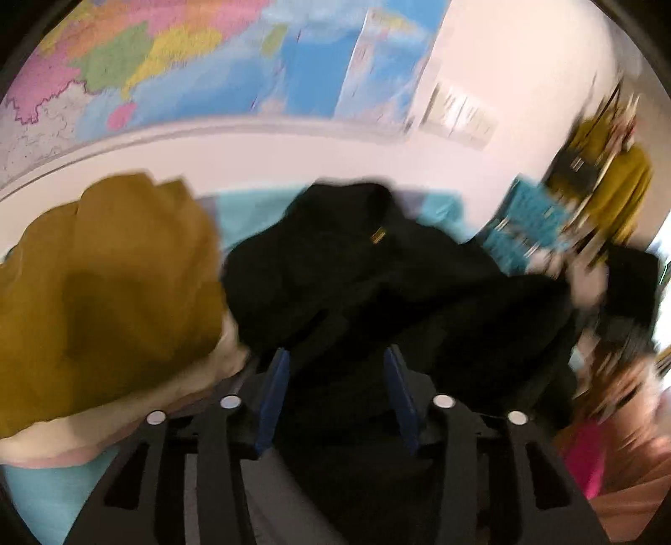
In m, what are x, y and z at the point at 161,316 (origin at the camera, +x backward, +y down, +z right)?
(-0.154, 0.024, -0.122)

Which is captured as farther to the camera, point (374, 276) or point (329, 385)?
point (374, 276)

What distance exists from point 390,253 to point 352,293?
0.105 m

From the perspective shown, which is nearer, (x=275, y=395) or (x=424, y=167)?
(x=275, y=395)

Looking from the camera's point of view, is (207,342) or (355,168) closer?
(207,342)

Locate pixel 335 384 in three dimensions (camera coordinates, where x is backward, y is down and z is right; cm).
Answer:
(-21.1, 8.7, 0.2)

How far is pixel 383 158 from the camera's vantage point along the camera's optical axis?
0.410 metres

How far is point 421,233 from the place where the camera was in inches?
15.67

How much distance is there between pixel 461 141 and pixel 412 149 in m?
0.148

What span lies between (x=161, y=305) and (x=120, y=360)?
51 mm

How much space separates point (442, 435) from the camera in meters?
0.061

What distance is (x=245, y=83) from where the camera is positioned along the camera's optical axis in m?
0.217

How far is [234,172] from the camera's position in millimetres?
303

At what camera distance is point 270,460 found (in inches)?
6.84

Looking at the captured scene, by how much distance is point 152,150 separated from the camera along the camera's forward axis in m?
0.216

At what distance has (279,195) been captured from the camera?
1.181 ft

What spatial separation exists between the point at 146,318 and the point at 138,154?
0.684ft
